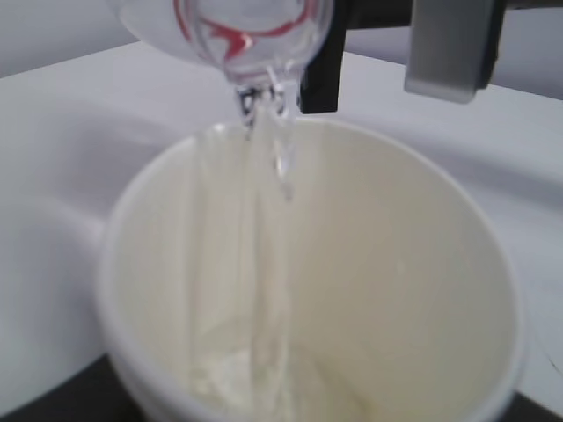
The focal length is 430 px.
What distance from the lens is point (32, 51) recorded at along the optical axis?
1.378ft

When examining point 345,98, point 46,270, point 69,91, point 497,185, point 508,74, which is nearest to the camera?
point 46,270

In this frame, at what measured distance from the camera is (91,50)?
1.584ft

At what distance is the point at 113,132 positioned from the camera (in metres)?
0.324

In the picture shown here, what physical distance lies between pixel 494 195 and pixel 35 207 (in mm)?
291

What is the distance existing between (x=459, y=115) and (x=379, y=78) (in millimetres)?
116

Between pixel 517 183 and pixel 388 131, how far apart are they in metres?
0.110

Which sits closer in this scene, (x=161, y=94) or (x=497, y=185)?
(x=497, y=185)

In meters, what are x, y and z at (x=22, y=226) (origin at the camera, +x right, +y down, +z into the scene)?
(-0.134, 0.015, 0.226)

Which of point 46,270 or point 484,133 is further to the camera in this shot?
point 484,133

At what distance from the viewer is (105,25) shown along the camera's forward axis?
49.0 centimetres

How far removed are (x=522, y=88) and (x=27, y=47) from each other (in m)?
0.561

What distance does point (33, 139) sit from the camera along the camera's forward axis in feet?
0.994

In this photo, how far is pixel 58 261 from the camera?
0.682ft

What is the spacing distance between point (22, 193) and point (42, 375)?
128 mm

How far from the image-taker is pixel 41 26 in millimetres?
420

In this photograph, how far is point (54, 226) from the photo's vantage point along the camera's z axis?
229 mm

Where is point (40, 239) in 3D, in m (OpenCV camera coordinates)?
(-0.121, 0.022, 0.219)

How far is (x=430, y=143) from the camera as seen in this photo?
36.7cm

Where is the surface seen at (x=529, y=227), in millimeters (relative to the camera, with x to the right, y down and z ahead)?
(156, 19, 275)

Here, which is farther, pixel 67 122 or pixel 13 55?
pixel 13 55

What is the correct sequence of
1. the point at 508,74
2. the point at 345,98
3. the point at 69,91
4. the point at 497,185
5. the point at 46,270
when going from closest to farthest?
the point at 46,270, the point at 497,185, the point at 69,91, the point at 345,98, the point at 508,74

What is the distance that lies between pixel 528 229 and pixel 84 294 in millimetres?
255
